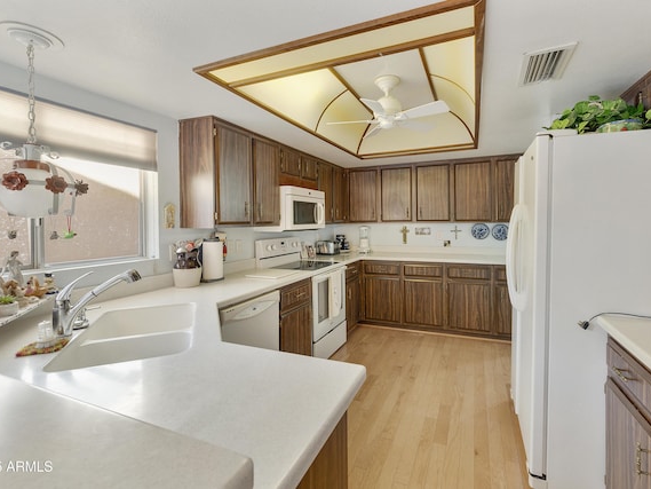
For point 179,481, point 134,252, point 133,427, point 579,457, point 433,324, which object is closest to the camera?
point 179,481

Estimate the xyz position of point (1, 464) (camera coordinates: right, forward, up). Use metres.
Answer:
(-0.37, 0.38, -0.25)

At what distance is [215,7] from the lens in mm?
1177

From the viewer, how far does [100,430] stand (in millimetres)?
444

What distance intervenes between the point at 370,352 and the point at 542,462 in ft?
6.09

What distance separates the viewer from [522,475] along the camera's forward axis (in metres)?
1.66

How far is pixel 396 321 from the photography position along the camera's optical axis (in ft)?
12.9

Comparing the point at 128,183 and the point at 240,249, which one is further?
the point at 240,249

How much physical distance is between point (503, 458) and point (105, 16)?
9.31ft

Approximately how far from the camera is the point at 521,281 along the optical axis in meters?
1.82

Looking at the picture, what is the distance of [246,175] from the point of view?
2.67 m

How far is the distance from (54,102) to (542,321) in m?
2.79

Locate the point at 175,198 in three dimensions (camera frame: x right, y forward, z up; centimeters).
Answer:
(-113, 245, 35)

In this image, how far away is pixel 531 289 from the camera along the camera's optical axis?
161cm

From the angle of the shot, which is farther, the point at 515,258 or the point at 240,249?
the point at 240,249

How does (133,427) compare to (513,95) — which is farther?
(513,95)

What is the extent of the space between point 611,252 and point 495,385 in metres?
1.61

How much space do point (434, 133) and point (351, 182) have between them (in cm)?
139

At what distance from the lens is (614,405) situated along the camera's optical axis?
4.37ft

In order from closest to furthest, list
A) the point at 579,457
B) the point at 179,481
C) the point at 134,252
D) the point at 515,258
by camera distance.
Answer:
the point at 179,481 → the point at 579,457 → the point at 515,258 → the point at 134,252

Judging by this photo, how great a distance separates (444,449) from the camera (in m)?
1.87

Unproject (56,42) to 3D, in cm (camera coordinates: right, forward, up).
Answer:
(-115, 140, 86)

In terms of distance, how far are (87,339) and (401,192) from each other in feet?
11.8
